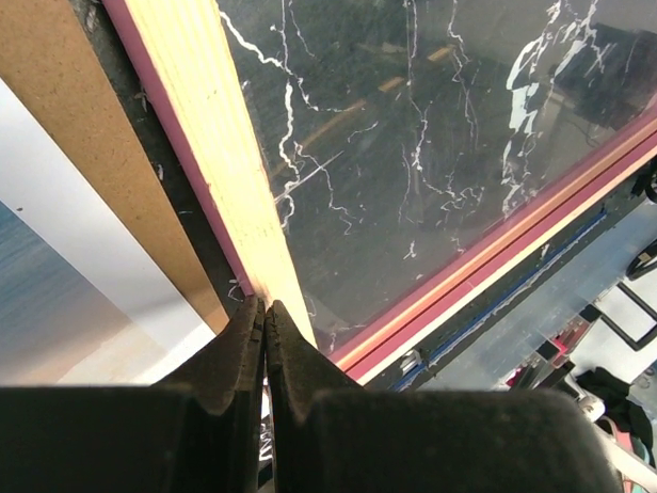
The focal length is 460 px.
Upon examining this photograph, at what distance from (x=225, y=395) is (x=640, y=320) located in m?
2.45

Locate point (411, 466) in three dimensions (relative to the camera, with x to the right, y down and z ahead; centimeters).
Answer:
(0.5, 1.4, 3.1)

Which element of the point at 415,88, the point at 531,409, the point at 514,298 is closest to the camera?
the point at 531,409

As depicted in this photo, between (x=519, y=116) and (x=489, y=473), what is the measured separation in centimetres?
22.4

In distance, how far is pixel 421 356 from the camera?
39.4cm

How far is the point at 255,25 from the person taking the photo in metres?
0.11

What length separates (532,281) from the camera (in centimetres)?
46.6

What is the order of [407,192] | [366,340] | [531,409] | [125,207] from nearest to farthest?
[531,409]
[125,207]
[407,192]
[366,340]

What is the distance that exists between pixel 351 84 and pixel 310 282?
3.44 inches

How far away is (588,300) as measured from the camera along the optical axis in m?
0.83

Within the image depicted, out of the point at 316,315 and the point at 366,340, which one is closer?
the point at 316,315

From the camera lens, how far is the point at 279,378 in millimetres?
82

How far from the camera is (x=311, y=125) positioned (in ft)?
0.47

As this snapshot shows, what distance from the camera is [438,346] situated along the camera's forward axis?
0.41 meters

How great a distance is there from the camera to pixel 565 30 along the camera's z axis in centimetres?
20.5

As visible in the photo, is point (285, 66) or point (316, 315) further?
point (316, 315)

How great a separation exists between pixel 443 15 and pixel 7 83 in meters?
0.13

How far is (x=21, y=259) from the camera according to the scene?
0.328 ft

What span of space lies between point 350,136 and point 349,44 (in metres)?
0.03

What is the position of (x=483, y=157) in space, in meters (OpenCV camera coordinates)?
(0.073, -0.043, 0.231)

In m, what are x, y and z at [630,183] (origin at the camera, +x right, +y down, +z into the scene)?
(0.275, -0.058, 0.456)

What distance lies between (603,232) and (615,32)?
329 millimetres

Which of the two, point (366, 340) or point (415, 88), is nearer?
point (415, 88)
